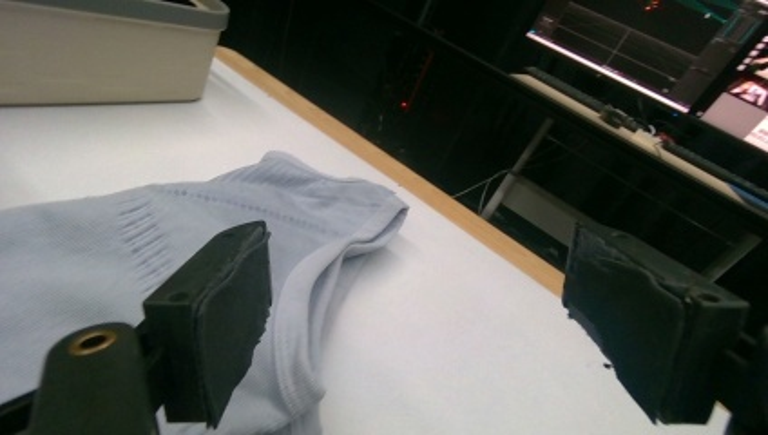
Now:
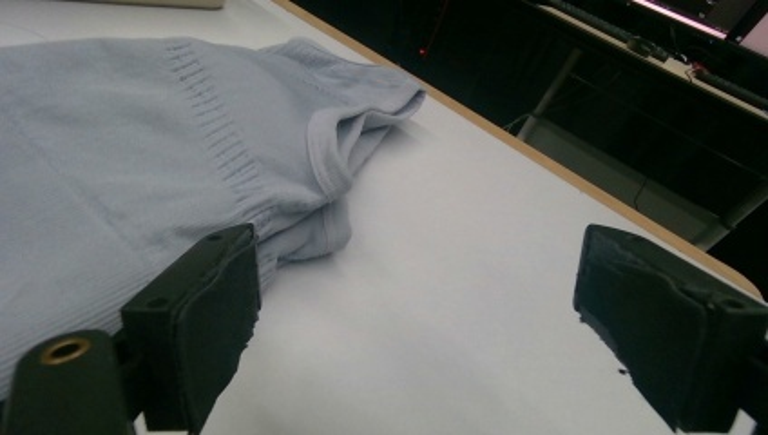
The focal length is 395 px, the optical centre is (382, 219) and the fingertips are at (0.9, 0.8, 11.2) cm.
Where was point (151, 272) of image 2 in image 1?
out of view
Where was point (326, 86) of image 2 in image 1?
[303, 211]
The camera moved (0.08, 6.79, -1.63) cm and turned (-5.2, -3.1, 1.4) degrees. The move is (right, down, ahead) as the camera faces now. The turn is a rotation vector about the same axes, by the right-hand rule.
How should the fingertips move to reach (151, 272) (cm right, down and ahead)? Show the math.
In image 1: out of view, so can't triangulate
Depth ≈ 11.8 cm
Right of the camera = (x − centre x) × depth ÷ focal length = (151 − 382) × 11.8 ÷ 395 = -6.9 cm
Down from the camera = (y − centre y) × depth ÷ focal length = (272 − 219) × 11.8 ÷ 395 = 1.6 cm
From the fingertips = (right, down, depth) − fingertips = (-6.9, 1.6, 11.8) − (0.9, 0.8, 11.2) = (-7.8, 0.8, 0.6) cm
Is that point where the fingertips would close? no
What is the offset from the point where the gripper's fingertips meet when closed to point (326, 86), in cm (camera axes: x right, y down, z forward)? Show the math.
In image 1: (303, 211)
Lens distortion: small
Without the rotation = (303, 211) rotated by (5.2, 3.1, -1.4) degrees = (324, 177)
Parallax in y = 177 − 86 = 91 px
Pixels from centre = 177 − 219 = -42 px
Depth = (focal length × move down − pixels from centre × move ahead) ÷ parallax = (395 × 6.79 − (-42) × (-1.63)) ÷ 91 = (2682.05 − 68.46) ÷ 91 = 2613.59 ÷ 91 = 28.7 cm
Right of the camera = (x − centre x) × depth ÷ focal length = (326 − 382) × 28.7 ÷ 395 = -4.1 cm
Down from the camera = (y − centre y) × depth ÷ focal length = (86 − 219) × 28.7 ÷ 395 = -9.7 cm
From the fingertips = (right, down, depth) − fingertips = (-4.1, -9.7, 28.7) − (0.9, 0.8, 11.2) = (-5.0, -10.5, 17.5) cm
Is that point where the fingertips would close? no
